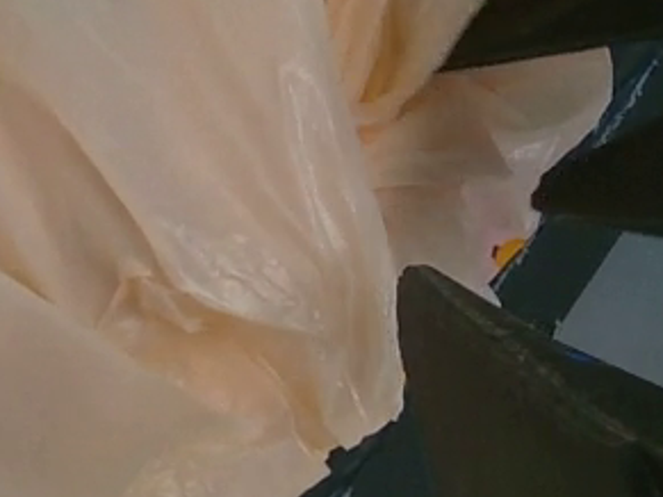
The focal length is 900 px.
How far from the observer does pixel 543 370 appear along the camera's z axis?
102mm

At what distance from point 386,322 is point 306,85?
4.6 centimetres

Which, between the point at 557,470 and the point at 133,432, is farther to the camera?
the point at 133,432

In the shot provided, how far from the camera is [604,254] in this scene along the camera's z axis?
0.49 meters

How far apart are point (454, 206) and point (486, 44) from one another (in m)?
0.06

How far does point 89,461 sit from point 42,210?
0.05 m

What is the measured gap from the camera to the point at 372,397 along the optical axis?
0.560 feet

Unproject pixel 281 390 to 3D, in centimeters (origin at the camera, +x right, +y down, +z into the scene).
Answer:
(-1.0, 2.6, 16.9)

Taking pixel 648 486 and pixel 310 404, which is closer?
pixel 648 486

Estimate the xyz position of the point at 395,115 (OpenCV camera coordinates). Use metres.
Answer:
(0.015, -0.032, 0.214)

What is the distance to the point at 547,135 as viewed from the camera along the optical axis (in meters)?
0.24

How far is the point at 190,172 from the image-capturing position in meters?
0.17

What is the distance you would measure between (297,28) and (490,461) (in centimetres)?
9.3

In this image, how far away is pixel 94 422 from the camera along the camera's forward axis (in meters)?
0.16

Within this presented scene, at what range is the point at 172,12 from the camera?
0.569ft

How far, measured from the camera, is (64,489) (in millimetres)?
167

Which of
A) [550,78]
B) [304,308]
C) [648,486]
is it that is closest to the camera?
[648,486]

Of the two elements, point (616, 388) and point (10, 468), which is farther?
point (10, 468)

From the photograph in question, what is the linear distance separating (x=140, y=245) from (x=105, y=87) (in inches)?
1.28

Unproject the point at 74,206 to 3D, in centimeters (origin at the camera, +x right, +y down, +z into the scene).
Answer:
(-4.9, -0.8, 16.7)

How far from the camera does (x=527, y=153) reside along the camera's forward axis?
243 mm

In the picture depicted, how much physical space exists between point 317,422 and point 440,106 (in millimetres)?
92

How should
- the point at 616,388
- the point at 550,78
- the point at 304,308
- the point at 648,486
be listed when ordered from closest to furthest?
the point at 648,486
the point at 616,388
the point at 304,308
the point at 550,78
